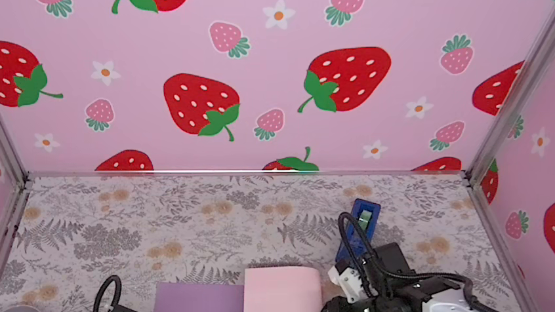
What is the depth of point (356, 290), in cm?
83.7
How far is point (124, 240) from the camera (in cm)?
111.1
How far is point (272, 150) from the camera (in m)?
1.223
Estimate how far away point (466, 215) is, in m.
1.163
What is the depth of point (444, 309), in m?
0.614
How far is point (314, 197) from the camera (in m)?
1.199
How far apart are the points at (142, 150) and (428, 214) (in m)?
0.729
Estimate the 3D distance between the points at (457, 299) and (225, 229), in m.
0.595
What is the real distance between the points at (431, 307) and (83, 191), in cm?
87.4
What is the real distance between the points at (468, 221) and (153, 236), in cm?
75.9
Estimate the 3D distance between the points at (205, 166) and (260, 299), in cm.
47.3
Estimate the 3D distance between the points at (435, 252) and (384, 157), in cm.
29.0
